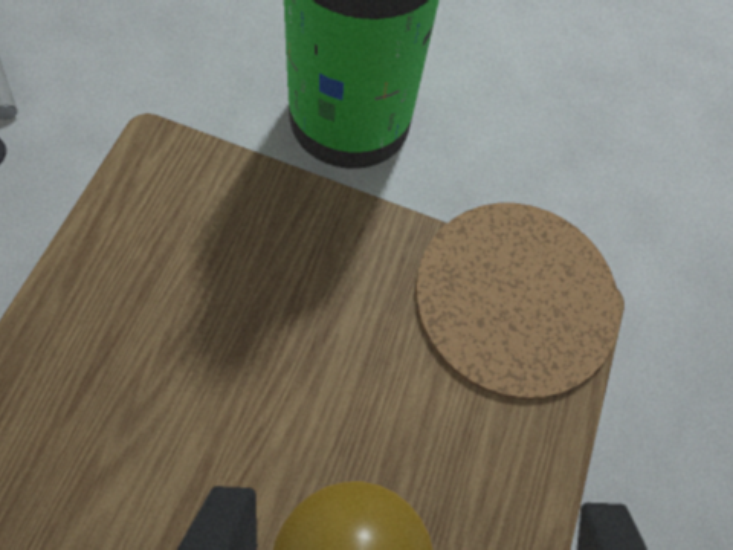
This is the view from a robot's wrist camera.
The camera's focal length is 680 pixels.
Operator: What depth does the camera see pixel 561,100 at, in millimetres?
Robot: 360 millimetres
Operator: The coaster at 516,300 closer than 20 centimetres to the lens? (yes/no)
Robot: No
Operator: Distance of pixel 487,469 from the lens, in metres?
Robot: 0.281 metres
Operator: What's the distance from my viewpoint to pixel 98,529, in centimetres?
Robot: 26.2 centimetres
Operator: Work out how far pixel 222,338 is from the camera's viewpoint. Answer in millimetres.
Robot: 294 millimetres
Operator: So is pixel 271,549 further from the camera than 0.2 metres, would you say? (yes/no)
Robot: Yes
